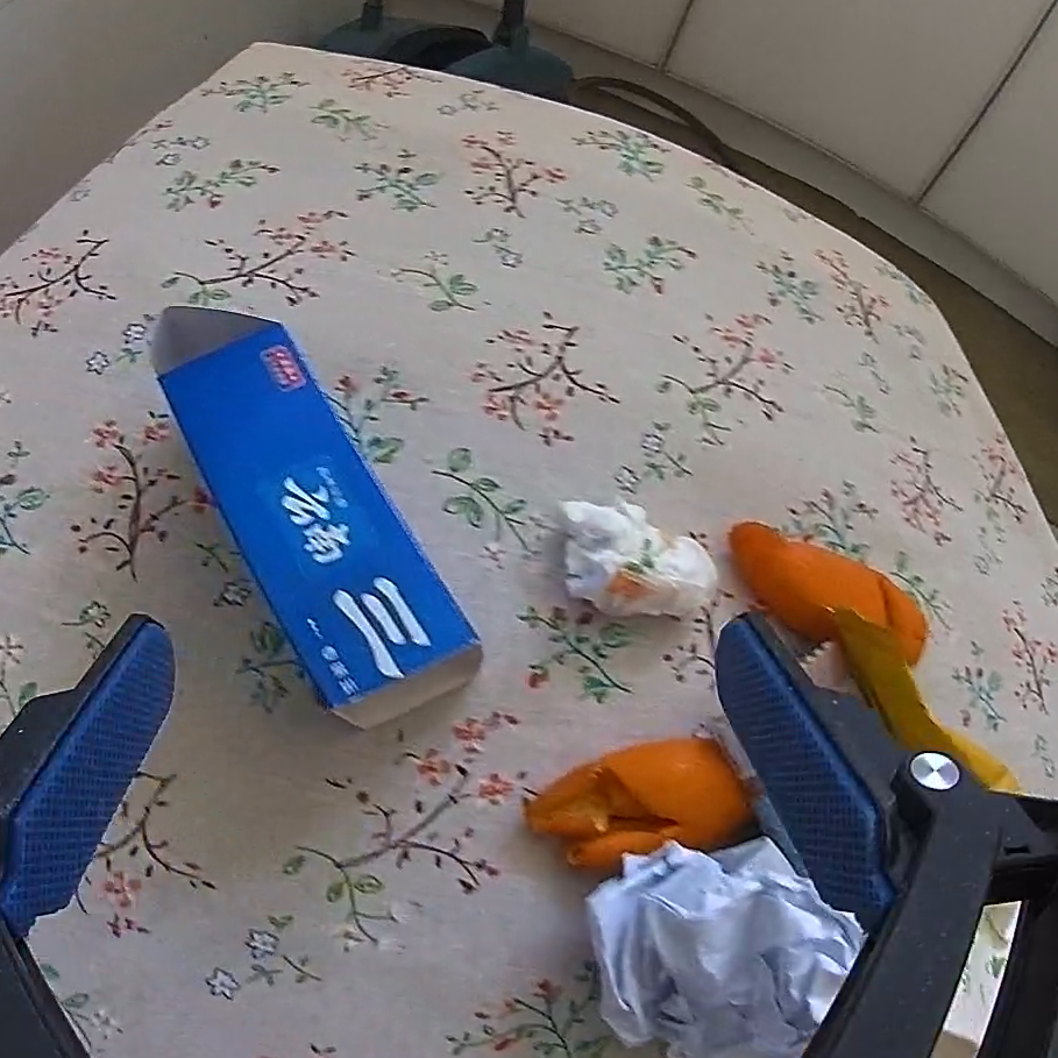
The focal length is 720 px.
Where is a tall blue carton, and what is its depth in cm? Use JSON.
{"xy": [381, 639], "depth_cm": 16.1}
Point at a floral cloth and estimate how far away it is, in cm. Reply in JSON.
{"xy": [317, 929], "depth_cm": 16.4}
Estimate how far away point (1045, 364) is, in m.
0.834
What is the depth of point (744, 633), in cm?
10.0
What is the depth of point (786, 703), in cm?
8.5
